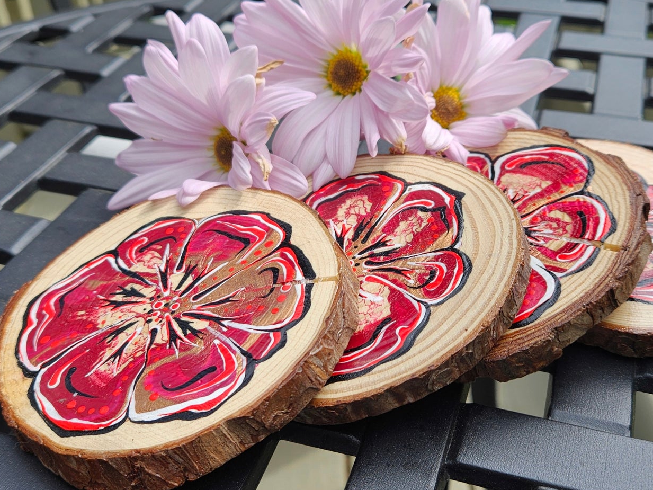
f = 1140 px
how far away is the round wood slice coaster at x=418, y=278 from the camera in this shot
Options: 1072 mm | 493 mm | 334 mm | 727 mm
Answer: 334 mm
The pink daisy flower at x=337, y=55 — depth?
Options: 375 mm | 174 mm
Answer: 375 mm
